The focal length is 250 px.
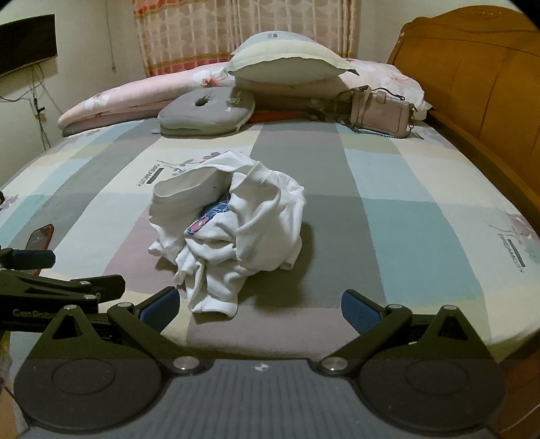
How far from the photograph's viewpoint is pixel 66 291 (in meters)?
0.103

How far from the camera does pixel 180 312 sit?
28.9cm

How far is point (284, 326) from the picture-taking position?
0.886 feet

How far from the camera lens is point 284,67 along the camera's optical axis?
67.2 cm

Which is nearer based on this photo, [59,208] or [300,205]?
[300,205]

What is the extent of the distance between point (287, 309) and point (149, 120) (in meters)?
1.057

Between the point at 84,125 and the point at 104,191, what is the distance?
0.935 m

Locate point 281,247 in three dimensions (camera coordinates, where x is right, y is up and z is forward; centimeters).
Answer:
(2.2, -1.7, 27.8)

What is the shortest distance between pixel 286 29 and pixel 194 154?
2.131 meters

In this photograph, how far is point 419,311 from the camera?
0.858ft

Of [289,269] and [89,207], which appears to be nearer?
[289,269]

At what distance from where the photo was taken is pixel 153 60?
6.805 feet

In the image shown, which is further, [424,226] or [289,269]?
[424,226]

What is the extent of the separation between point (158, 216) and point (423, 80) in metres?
1.339

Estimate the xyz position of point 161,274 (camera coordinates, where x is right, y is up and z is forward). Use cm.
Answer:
(-14.2, -6.1, 33.2)

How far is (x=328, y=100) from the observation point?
0.833m

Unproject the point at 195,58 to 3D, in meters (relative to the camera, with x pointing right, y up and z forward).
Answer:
(-0.676, 1.770, 2.070)

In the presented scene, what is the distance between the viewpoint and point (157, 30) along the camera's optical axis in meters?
1.825

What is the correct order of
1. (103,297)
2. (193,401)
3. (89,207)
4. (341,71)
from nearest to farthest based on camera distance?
(193,401)
(103,297)
(89,207)
(341,71)

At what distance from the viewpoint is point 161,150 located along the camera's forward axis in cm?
67.4

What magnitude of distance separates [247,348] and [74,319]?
0.707 feet

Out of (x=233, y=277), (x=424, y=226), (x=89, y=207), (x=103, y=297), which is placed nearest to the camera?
(x=103, y=297)

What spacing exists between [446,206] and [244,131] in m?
0.599
